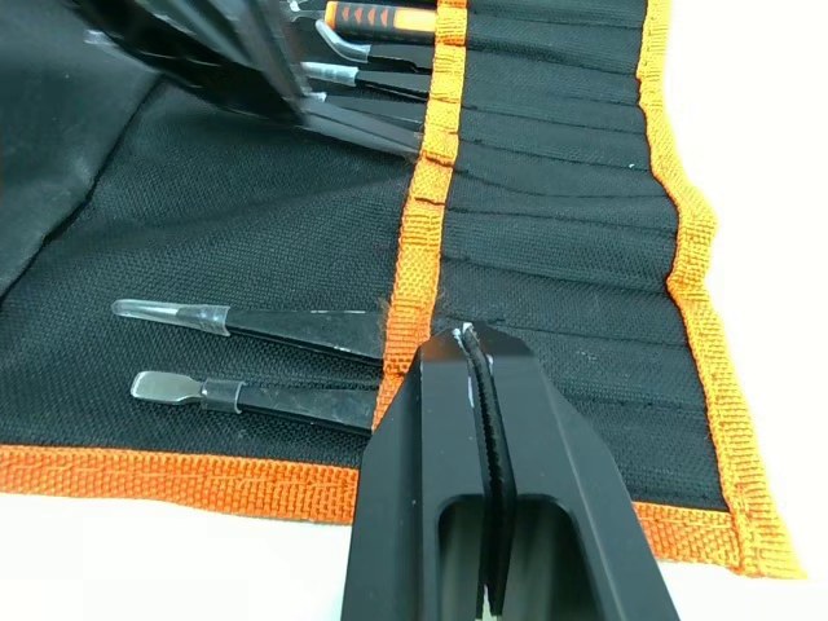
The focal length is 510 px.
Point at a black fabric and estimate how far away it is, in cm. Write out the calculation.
Position in the image: (559, 236)
Opposite edges: (442, 279), (674, 242)
Apparent size = √((674 − 442)² + (279 − 242)²) = 235 px
Physical size ≈ 5.6 cm
Depth = focal length × physical size / apparent size = 510 × 5.6 / 235 = 12.2 cm
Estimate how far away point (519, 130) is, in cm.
14.5
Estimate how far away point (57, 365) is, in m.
0.103
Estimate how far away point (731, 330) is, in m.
0.107
